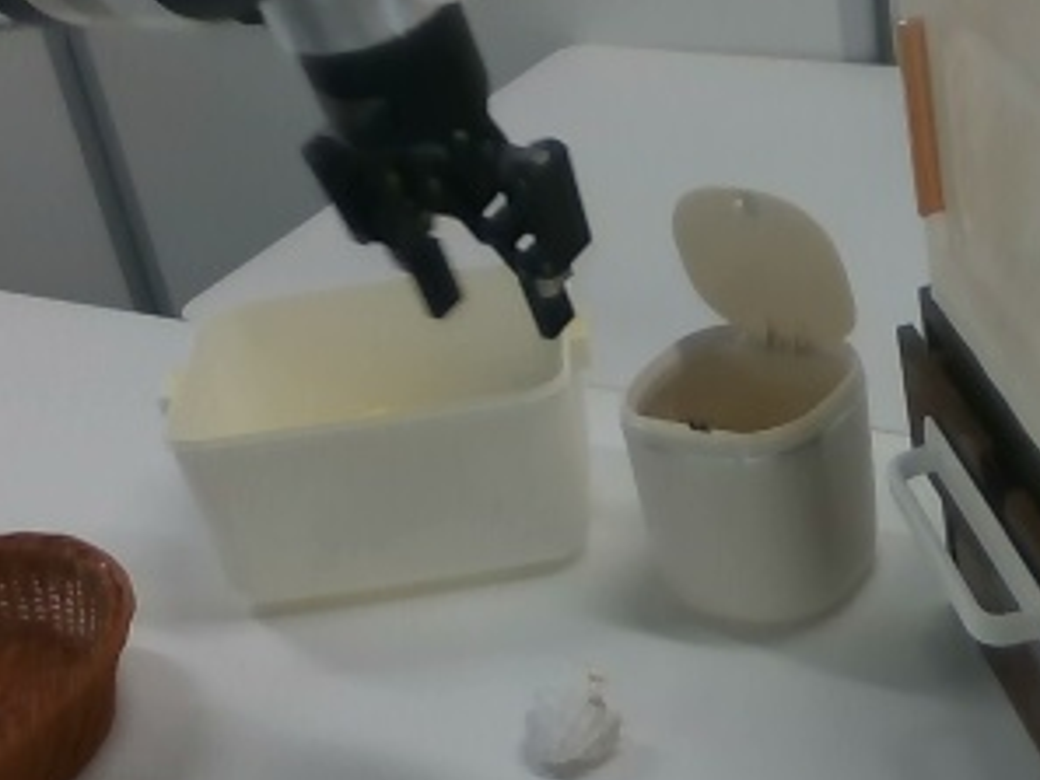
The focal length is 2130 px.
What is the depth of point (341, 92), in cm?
91.3
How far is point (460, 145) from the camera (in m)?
0.940
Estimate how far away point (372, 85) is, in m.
0.906
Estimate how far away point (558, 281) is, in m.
0.998
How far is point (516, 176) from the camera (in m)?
0.934
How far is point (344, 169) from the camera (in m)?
0.998
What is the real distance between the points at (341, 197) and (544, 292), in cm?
11.0
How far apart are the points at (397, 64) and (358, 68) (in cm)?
1.6
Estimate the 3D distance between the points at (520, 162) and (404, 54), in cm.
7.0
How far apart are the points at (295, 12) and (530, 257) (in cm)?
15.7
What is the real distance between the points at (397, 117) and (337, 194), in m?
0.105
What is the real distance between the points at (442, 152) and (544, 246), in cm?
6.1
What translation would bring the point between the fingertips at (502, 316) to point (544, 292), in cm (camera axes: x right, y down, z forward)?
2.6, -0.7, -4.3
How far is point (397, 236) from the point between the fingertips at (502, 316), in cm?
6.4
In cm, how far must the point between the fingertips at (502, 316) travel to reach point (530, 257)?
6.6
